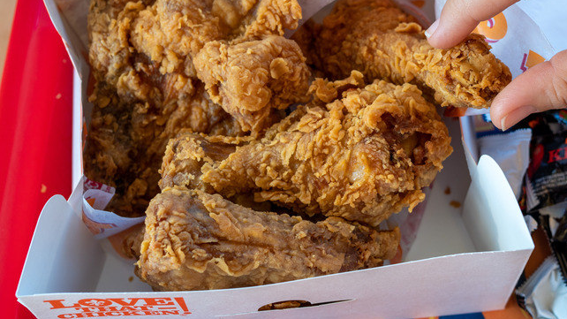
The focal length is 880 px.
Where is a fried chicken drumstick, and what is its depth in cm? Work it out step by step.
Position in the image: (331, 155)
Edge pixels: (162, 181), (448, 139)
Apparent size = √((448 - 162)² + (181 - 139)²) = 289 px
Physical size ≈ 11.7 cm
Depth = focal length × physical size / apparent size = 880 × 11.7 / 289 = 35.6 cm
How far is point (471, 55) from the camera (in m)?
0.349
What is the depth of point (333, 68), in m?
0.416
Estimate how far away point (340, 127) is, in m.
0.354
